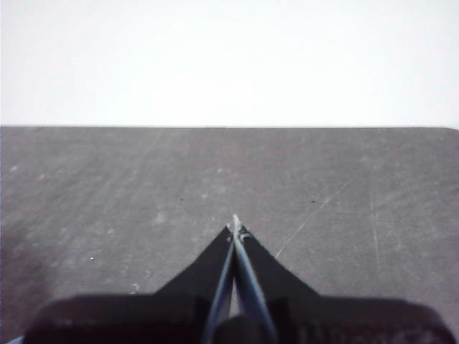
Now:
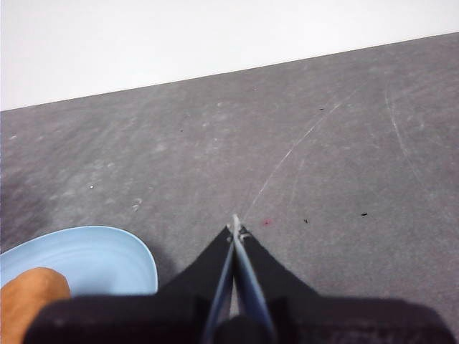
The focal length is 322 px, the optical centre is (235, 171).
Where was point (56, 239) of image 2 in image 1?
hidden
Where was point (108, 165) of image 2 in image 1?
[109, 232]
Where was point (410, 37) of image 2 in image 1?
[402, 124]
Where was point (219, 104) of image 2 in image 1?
[219, 170]
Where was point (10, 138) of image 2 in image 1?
[11, 169]
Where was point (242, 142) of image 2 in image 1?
hidden
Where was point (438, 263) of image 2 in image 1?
out of view
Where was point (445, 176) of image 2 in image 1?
hidden
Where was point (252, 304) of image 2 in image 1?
on the gripper
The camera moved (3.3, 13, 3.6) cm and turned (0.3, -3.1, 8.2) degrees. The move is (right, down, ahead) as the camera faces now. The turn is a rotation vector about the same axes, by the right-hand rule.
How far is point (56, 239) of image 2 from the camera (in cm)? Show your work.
In image 1: hidden, so can't triangulate
Estimated depth ≈ 31.6 cm
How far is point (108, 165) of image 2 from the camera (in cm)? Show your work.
In image 1: (109, 232)
Lens distortion: small
Corrected for the turn = (109, 232) rotated by (-0.3, 3.1, -8.2) degrees = (138, 248)
Parallax in y = 248 - 165 = 83 px
Pixels from centre = 248 - 171 = 77 px
Depth = (focal length × move down - pixels from centre × move ahead) / parallax = (322 × 13 - 77 × 3.6) / 83 = (4186 - 277.2) / 83 = 3908.8 / 83 = 47.1 cm
